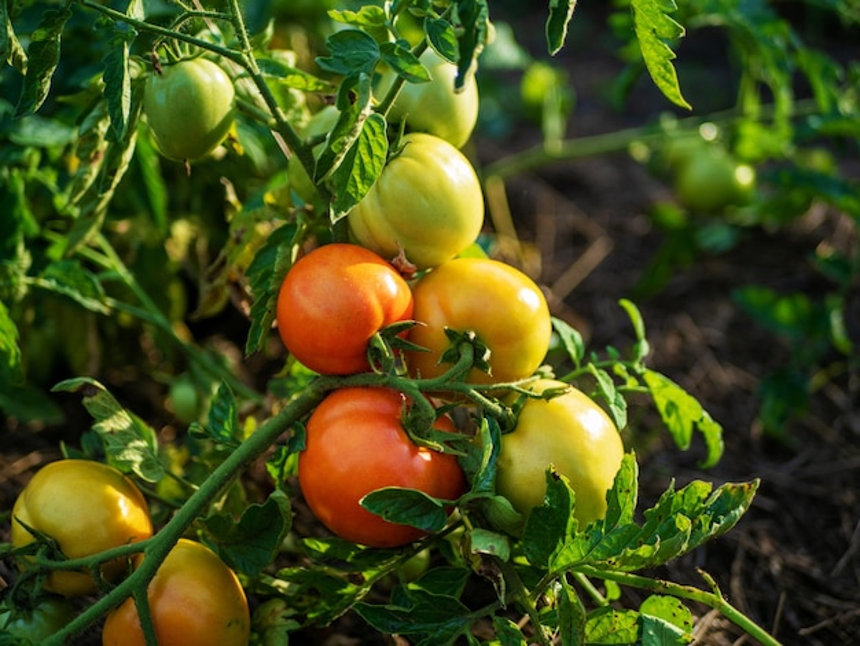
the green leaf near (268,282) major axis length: 6.2 cm
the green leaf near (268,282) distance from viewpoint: 65.0 cm
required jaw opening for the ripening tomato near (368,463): 7.2 cm
